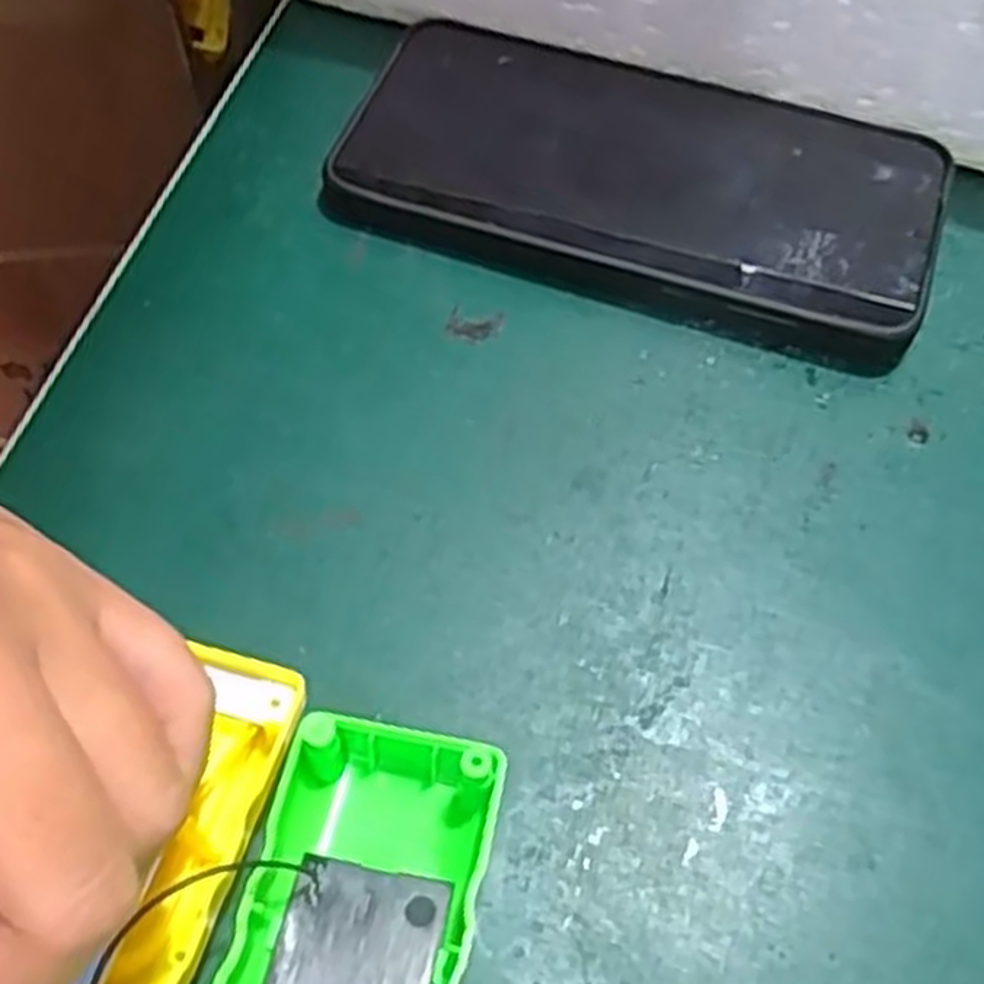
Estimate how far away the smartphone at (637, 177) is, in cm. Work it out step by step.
Edge pixels: (348, 120), (934, 265)
Actual span across the view ≈ 17.2 cm
Apparent span = √((934 − 348)² + (265 − 120)²) = 604 px
Focal length ≈ 1110 px
Depth = focal length × actual span ÷ apparent span = 1110 × 17.2 ÷ 604 = 31.6 cm
